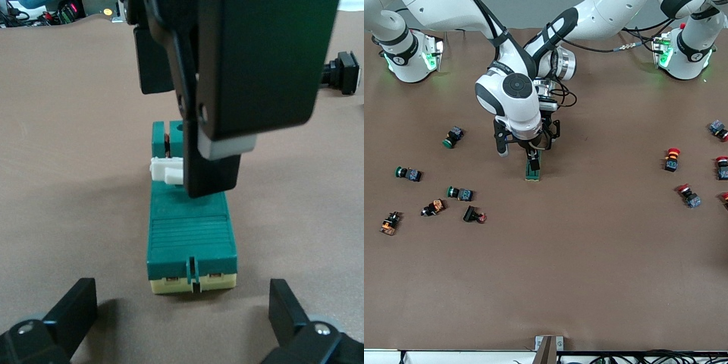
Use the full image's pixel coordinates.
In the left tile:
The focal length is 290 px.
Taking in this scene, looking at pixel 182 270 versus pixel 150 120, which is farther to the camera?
pixel 150 120

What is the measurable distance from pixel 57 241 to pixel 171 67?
5.38 inches

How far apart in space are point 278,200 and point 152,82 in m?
0.115

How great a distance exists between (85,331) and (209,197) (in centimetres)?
9.1

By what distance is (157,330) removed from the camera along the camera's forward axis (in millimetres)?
142

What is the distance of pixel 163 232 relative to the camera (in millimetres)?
150

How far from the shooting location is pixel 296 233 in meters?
0.180

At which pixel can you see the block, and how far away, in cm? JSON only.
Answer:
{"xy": [189, 235], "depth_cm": 14.8}

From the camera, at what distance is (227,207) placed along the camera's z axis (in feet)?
0.523

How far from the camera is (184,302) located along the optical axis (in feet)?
0.497

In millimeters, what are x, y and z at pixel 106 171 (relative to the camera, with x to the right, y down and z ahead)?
(-61, -9, 242)

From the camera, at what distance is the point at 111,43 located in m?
0.518

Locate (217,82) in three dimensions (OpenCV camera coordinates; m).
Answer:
(0.010, -0.027, 0.078)

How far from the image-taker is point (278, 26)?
7.3cm

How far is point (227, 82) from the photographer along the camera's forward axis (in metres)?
0.078

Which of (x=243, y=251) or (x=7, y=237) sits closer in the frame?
(x=243, y=251)

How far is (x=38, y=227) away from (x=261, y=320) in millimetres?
151

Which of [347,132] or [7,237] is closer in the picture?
[7,237]
